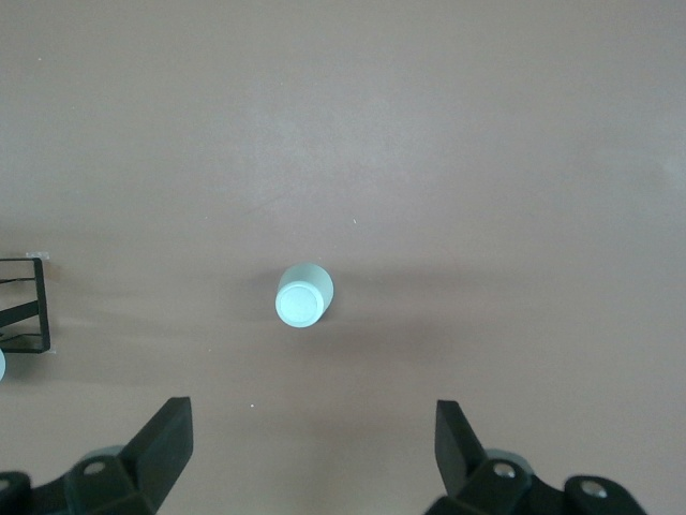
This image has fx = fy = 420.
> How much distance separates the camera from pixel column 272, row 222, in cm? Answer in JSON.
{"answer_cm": 55.4}
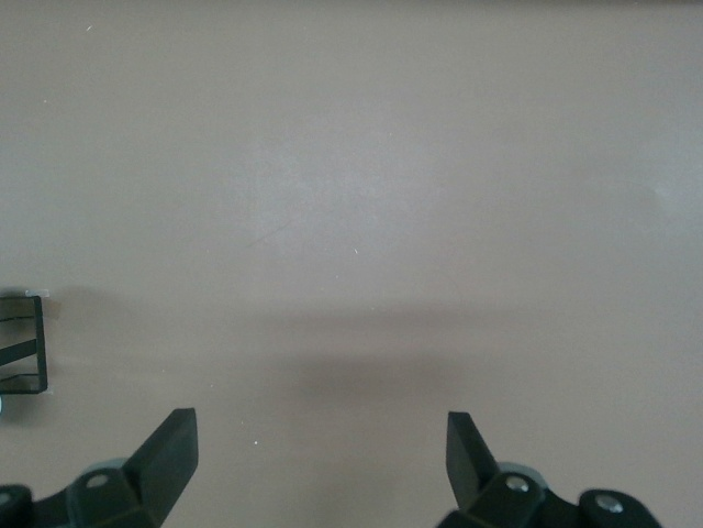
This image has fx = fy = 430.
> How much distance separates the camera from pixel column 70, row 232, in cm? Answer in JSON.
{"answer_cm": 56.3}
